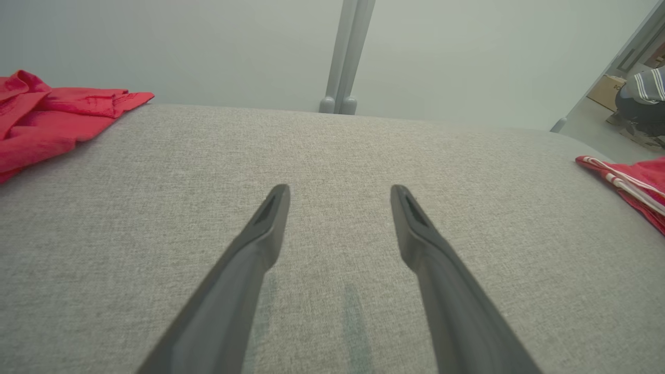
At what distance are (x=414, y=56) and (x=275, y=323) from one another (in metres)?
0.66

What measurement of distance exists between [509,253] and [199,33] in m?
0.56

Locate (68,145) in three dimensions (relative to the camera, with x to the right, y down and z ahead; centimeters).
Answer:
(-17.8, -2.4, 16.3)

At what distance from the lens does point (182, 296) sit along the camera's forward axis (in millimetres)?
121

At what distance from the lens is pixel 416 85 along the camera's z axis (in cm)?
67.9

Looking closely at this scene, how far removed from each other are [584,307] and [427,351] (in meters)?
0.13

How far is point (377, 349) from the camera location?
0.12m

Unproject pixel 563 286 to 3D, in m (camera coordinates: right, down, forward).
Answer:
(0.166, 0.077, 0.175)

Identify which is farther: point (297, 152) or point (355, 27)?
point (355, 27)

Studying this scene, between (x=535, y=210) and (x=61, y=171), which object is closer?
(x=61, y=171)

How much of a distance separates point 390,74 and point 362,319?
61.8 cm

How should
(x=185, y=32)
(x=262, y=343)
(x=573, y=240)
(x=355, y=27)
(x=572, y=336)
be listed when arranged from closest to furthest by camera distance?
1. (x=262, y=343)
2. (x=572, y=336)
3. (x=573, y=240)
4. (x=185, y=32)
5. (x=355, y=27)

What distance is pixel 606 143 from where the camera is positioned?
5.294 feet

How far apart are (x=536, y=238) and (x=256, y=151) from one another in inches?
9.64

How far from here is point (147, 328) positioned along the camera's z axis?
4.27 inches

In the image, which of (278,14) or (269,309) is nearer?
(269,309)

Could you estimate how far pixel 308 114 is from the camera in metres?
0.32

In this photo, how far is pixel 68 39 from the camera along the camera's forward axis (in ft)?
1.29

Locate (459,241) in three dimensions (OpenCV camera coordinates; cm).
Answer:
(9.3, 4.5, 18.5)

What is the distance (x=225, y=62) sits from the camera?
50.0 cm

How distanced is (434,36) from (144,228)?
0.68m

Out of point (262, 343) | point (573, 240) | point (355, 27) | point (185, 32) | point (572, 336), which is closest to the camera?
point (262, 343)

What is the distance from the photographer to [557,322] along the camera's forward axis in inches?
6.02
